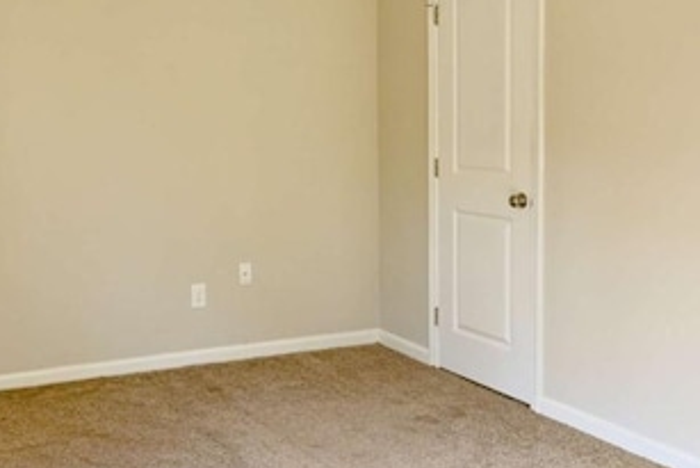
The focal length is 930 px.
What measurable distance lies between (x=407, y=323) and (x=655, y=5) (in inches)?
86.1

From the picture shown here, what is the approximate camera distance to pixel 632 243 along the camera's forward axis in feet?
12.2

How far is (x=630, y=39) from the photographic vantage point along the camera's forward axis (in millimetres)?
3650

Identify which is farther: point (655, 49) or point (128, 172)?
point (128, 172)

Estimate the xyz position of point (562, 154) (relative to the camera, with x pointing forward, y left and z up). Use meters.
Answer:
(4.01, -0.87, 0.34)

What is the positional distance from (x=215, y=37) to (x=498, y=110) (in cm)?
145

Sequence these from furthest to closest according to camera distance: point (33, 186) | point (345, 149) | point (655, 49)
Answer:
1. point (345, 149)
2. point (33, 186)
3. point (655, 49)

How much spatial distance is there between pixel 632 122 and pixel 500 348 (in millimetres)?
1270

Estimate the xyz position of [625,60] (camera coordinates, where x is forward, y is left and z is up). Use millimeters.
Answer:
(3677, -1038, 665)

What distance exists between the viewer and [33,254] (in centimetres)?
428

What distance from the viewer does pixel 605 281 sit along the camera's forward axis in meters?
3.86

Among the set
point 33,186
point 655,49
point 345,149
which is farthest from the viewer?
point 345,149

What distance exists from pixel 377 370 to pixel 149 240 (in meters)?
1.31

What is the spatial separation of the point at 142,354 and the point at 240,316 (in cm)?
56

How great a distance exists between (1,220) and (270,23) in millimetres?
1712

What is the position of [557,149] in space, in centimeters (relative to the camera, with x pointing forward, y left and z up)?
(403, -86, 36)

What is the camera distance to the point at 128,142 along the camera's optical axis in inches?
176

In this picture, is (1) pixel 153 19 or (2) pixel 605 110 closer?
(2) pixel 605 110

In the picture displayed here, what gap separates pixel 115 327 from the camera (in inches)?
178

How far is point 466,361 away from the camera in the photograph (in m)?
4.66

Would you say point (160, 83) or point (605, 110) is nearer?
point (605, 110)

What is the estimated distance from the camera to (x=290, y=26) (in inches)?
192

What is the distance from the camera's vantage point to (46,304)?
4.34 meters
